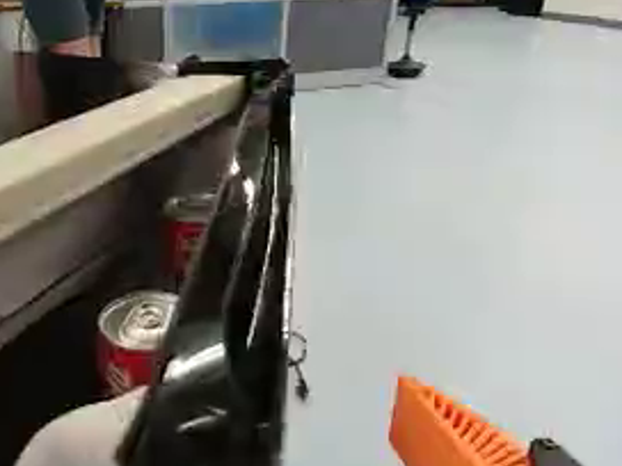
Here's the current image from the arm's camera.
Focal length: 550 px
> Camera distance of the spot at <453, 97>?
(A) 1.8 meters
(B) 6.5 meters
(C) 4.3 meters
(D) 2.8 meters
C
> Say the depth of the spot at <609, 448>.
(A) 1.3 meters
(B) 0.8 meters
A
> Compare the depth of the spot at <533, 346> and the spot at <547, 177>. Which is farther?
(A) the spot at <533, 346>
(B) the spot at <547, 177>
B
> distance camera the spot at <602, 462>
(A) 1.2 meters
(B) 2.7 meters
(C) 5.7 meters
A
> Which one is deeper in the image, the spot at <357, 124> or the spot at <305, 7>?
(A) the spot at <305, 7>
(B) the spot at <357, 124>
A
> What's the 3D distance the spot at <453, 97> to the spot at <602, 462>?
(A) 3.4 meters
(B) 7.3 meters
A
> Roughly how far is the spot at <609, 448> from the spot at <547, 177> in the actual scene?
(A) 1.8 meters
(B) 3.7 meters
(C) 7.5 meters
A
